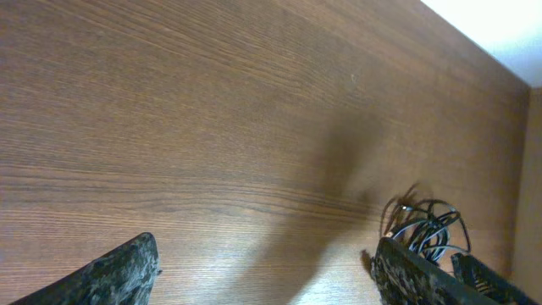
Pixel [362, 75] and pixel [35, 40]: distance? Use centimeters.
~40.8 cm

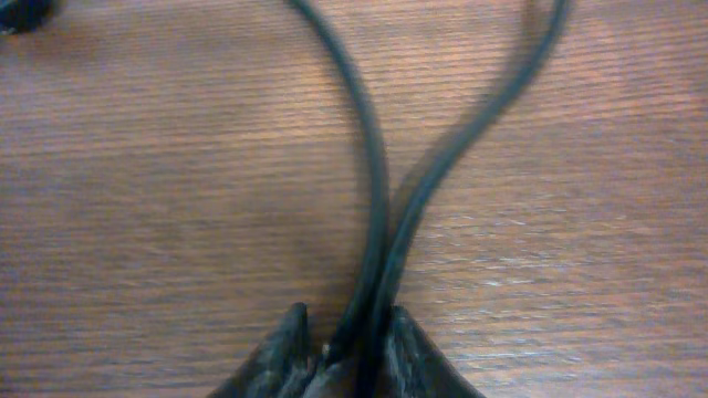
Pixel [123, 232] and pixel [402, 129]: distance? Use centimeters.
~9.3 cm

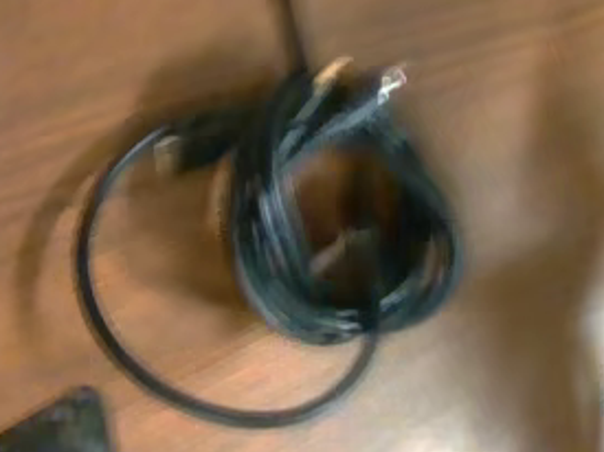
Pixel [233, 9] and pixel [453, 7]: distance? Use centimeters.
~11.5 cm

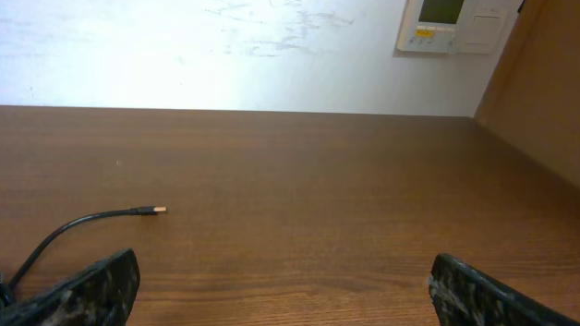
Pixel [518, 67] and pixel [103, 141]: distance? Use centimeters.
~78.2 cm

